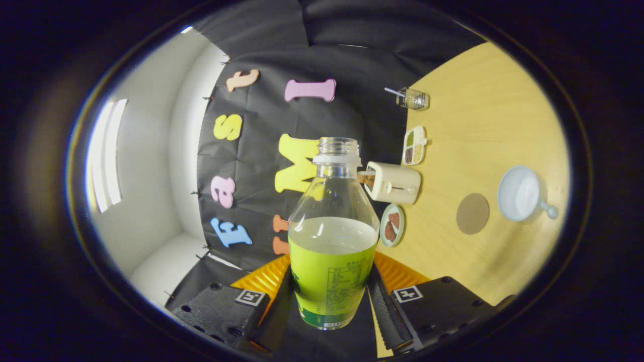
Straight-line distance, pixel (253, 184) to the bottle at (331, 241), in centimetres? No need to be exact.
93 cm
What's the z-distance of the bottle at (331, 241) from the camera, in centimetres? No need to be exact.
The bottle at (331, 241) sits about 9 cm away.
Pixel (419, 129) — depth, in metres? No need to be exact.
Close to 0.52 m.
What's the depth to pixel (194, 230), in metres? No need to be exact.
Looks like 1.15 m.
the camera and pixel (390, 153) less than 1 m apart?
Yes.
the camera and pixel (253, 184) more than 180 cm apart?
No.
